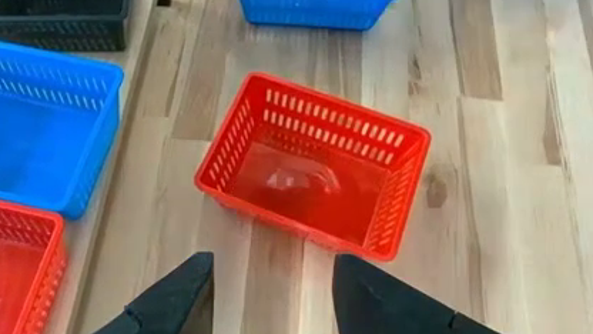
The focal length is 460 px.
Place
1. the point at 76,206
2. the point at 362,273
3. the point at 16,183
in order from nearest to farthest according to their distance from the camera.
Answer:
the point at 362,273 → the point at 76,206 → the point at 16,183

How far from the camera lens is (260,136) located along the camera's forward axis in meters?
0.419

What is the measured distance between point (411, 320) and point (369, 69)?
41.2 cm

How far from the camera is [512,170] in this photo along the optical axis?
0.429 meters

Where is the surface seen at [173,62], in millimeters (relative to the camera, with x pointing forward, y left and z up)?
(448, 122, 102)

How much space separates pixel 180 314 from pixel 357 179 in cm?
34.7

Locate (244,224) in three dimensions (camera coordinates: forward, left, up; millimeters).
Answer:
(381, 44, -48)

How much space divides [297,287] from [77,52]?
0.925ft

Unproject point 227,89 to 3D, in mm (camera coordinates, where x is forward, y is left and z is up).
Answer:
(440, 67, 73)

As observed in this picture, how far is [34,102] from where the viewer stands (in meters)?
0.370

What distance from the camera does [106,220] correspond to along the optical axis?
370 mm

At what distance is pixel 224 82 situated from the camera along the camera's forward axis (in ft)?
1.452

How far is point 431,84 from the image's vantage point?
463 mm

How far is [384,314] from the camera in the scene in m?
0.079

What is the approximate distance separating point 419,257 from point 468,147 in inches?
4.58

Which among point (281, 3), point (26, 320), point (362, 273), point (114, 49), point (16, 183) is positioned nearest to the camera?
point (362, 273)

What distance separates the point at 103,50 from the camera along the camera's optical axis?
1.302ft

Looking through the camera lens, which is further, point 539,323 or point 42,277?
point 539,323

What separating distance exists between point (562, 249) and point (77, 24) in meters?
0.439

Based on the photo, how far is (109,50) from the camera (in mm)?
400

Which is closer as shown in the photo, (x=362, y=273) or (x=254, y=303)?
(x=362, y=273)

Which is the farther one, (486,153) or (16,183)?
(486,153)
